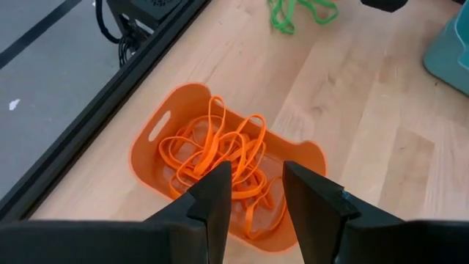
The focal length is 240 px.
Sideways adjustment for the teal basket @ (447, 54)? Report lengths in inches. 10.1 in right.
What's the camera depth reading for the teal basket @ (447, 54)? Report lengths in inches. 11.7 in.
For a straight-on approach to the orange basket @ (185, 105), what lateral and vertical repositioning does the gripper need first? Report lengths in inches. 2.4 in left, then 0.1 in up.
